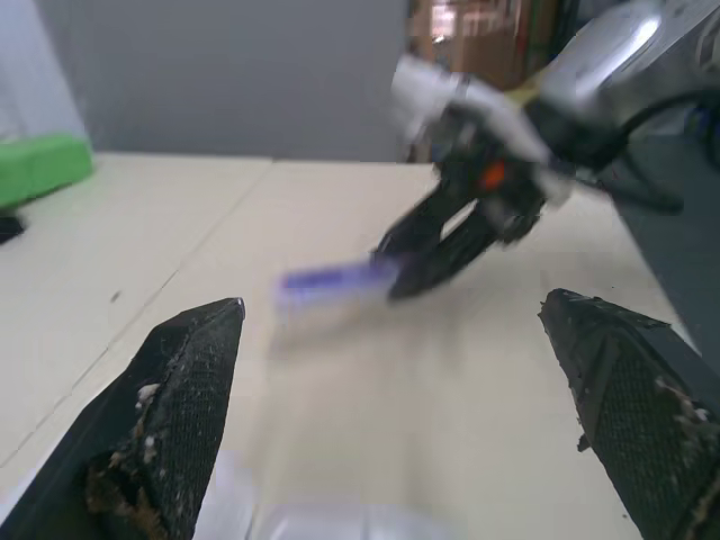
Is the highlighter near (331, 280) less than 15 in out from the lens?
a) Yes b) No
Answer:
a
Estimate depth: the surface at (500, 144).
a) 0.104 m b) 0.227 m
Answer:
b
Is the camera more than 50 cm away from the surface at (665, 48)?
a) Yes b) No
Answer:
b
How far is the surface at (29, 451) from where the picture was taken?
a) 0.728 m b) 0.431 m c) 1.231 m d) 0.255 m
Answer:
d
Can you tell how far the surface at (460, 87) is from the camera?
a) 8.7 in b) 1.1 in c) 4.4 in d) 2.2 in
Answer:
a
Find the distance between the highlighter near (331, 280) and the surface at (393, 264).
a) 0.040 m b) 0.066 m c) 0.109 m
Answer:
a
